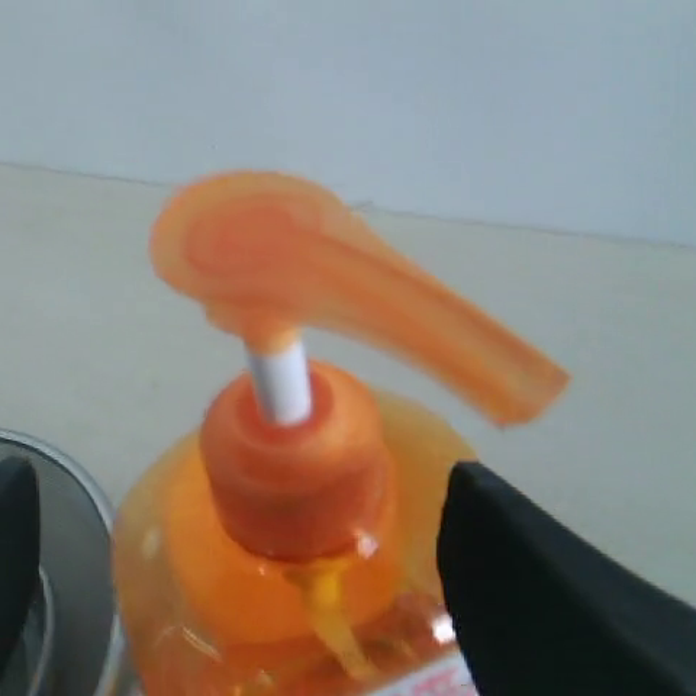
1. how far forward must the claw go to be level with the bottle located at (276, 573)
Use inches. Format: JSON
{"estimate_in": 0.6}
